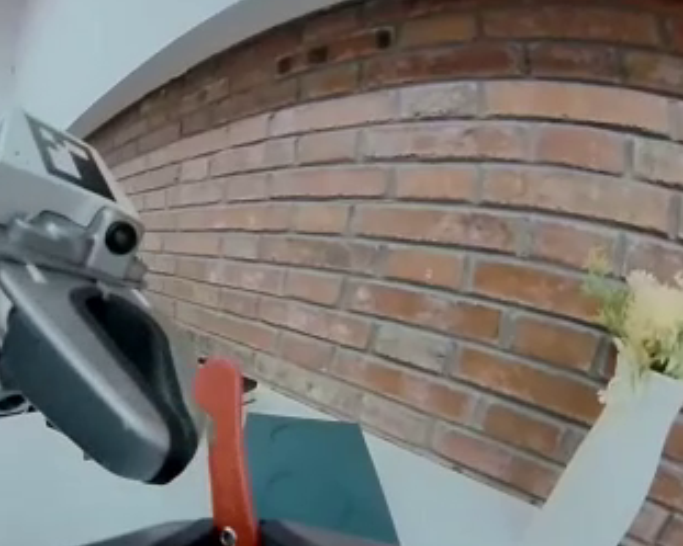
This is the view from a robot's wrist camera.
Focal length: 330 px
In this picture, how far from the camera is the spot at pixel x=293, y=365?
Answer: 60.4 centimetres.
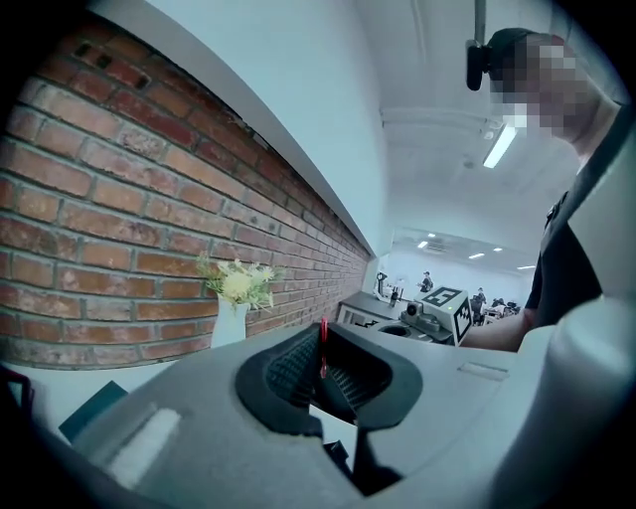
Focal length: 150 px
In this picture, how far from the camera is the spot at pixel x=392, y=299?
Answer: 188.7 centimetres.
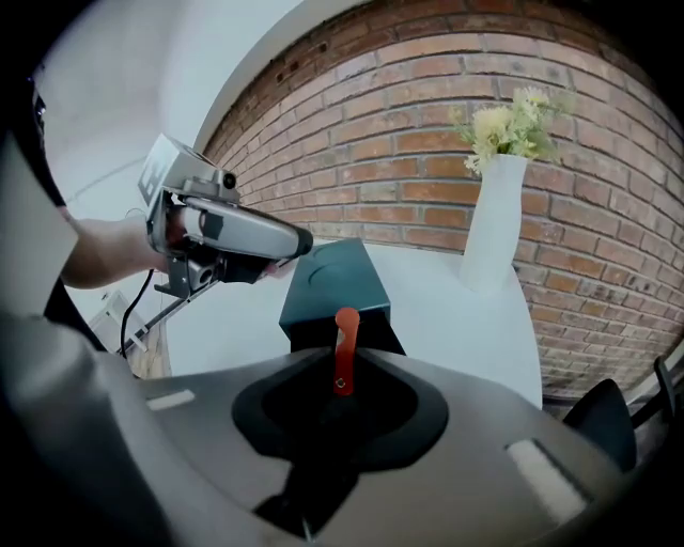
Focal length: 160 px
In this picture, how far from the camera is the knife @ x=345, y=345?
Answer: 10.3 centimetres.
